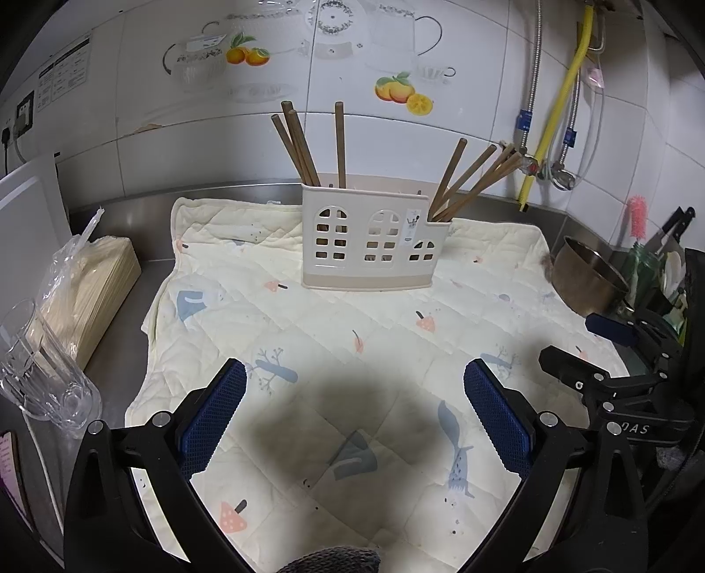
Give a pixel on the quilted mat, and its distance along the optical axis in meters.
(309,318), 0.32 m
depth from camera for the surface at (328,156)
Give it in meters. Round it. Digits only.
0.39
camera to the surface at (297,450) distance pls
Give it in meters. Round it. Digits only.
0.19
